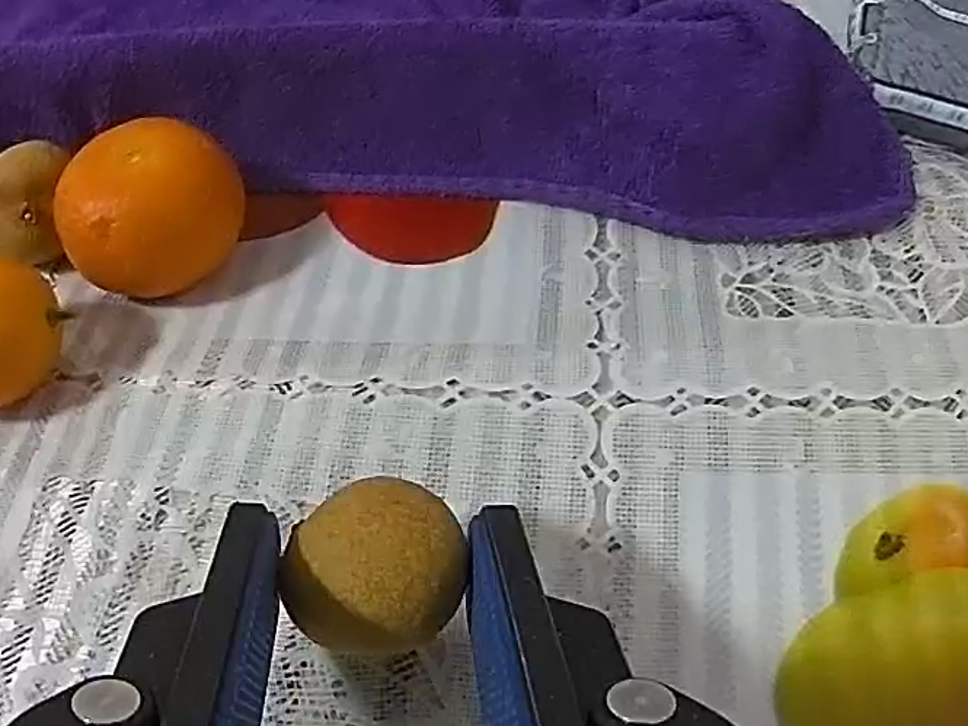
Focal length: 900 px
The z-distance from the camera to the tablecloth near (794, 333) is 15.8 cm.
Looking at the small round brownish fruit and the oranges, the one further back is the oranges.
The small round brownish fruit is approximately 2.6 cm in width.
